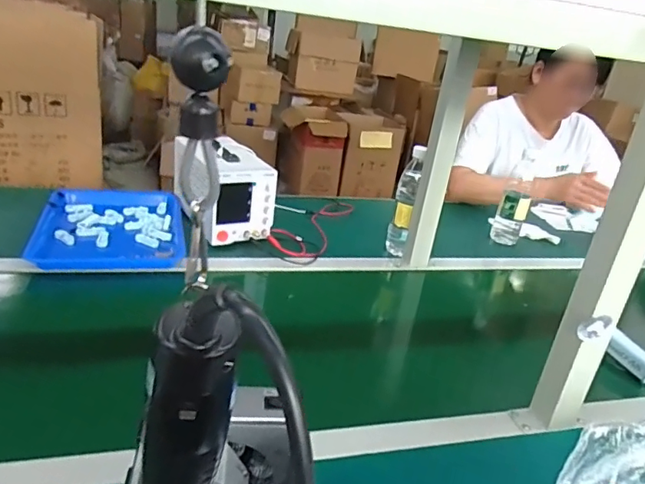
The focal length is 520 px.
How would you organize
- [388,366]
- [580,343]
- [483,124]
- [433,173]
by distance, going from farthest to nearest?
[483,124] > [388,366] > [433,173] > [580,343]

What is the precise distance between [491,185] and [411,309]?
0.58 m

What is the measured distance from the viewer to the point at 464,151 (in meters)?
1.61

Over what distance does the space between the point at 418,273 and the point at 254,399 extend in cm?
71.3

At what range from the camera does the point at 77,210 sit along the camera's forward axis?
42.83 inches

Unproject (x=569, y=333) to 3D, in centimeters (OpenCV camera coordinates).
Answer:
(29.5, 10.9, 62.2)

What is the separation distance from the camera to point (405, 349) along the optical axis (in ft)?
3.73

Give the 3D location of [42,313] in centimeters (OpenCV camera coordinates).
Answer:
(-48.5, 12.4, 90.1)

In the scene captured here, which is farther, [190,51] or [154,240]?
[154,240]

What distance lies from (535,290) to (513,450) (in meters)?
0.75

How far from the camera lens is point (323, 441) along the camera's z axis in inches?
23.32

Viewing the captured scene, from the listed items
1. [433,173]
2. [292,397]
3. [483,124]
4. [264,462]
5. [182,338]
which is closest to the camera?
[292,397]

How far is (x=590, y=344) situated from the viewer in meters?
0.61

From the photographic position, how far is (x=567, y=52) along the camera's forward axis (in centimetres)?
144.7

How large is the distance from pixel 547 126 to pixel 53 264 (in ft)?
4.60

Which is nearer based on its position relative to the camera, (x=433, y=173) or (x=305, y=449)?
(x=305, y=449)

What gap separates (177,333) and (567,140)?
1.71m

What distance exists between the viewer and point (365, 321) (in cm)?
116.6

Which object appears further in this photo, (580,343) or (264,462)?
(580,343)

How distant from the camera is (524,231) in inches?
54.73

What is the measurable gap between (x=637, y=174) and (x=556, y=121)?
1.14 m

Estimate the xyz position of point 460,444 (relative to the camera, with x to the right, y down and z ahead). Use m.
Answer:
(0.170, 0.249, 0.641)

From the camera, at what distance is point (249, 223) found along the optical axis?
1.04 m
